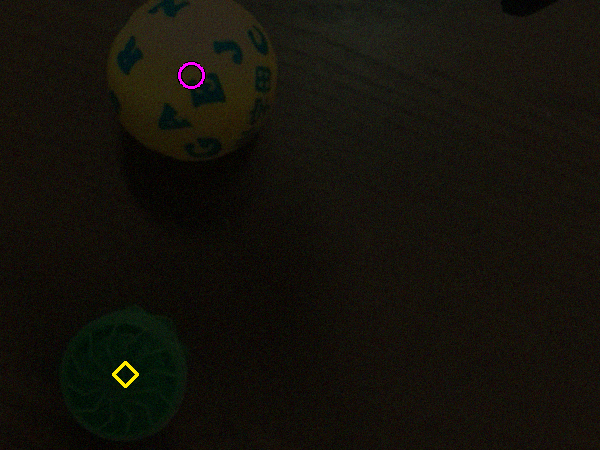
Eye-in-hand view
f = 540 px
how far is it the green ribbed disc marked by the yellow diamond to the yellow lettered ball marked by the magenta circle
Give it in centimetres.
Approx. 12.3cm.

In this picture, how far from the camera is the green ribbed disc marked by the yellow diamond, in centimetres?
Approx. 21.7cm.

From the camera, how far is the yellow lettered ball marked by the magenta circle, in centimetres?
Approx. 18.3cm.

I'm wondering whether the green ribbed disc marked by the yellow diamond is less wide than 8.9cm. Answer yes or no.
Yes.

